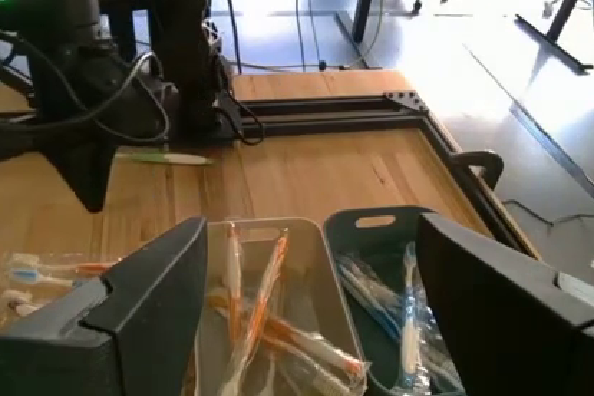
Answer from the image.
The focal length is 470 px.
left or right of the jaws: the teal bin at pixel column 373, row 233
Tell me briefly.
Looks like right.
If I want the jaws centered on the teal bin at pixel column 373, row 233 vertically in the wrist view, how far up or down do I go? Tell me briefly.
The teal bin at pixel column 373, row 233 is 218 mm down.
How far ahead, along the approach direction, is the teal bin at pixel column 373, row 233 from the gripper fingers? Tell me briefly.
Around 368 mm to go.
